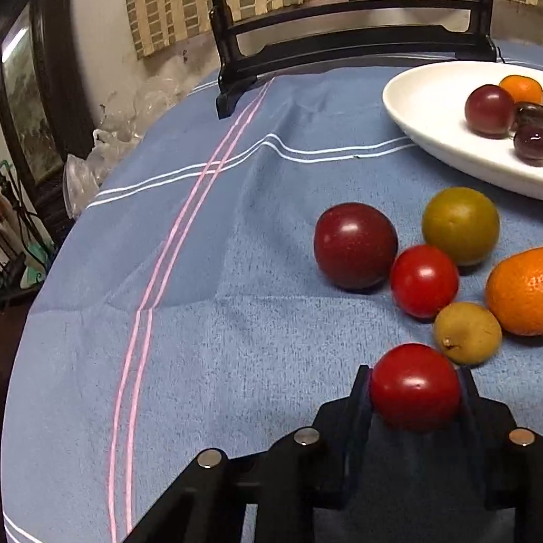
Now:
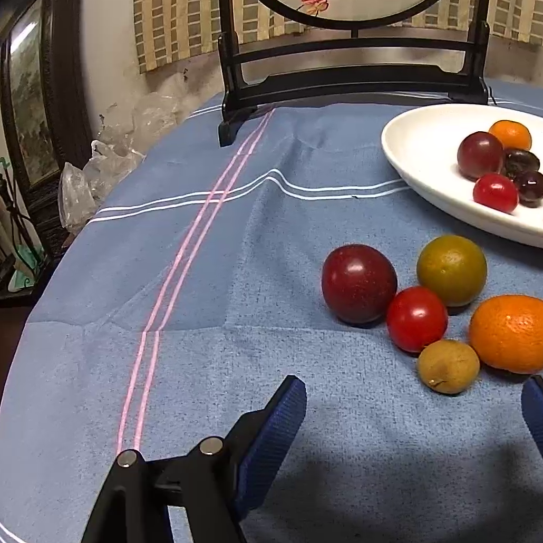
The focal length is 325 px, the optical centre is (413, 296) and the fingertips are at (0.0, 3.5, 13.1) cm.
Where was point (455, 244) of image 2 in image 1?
[463, 196]
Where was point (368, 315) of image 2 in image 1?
[366, 279]
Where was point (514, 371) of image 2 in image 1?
[537, 334]
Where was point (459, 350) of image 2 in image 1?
[473, 315]
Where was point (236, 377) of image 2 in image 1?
[229, 352]
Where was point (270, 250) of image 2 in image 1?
[264, 215]
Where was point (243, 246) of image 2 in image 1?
[236, 213]
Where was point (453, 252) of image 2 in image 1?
[461, 204]
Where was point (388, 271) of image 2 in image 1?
[386, 229]
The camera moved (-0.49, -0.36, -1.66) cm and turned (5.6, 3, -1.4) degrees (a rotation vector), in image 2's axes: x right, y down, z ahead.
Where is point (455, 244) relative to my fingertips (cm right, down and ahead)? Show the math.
Match in image 1: (463, 196)
Lens distortion: too large to triangulate
Estimated depth ≈ 16.0 cm
Right of the camera = (x - centre x) · depth / focal length = (455 - 413) · 16.0 / 325 = 2.1 cm
Down from the camera = (y - centre y) · depth / focal length = (244 - 296) · 16.0 / 325 = -2.6 cm
Offset = (right, down, depth) - fingertips = (2.1, -2.6, 16.0) - (0.0, 3.5, 13.1) = (2.1, -6.1, 2.9) cm
Would the fingertips close on that exact spot? no
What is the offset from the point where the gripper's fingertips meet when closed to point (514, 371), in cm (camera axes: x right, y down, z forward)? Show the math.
Match in image 1: (537, 334)
Lens distortion: small
With the camera's turn undone = (537, 334) rotated by (-5.6, -3, 1.4) degrees = (518, 369)
Shift in x = 518 - 514 = 4 px, too small to triangulate
Estimated depth ≈ 13.8 cm
Right of the camera ≈ 4.6 cm
Down from the camera ≈ 3.4 cm
Offset = (right, down, depth) - fingertips = (4.6, 3.4, 13.8) - (0.0, 3.5, 13.1) = (4.6, -0.1, 0.7) cm
Would the fingertips close on that exact spot? maybe
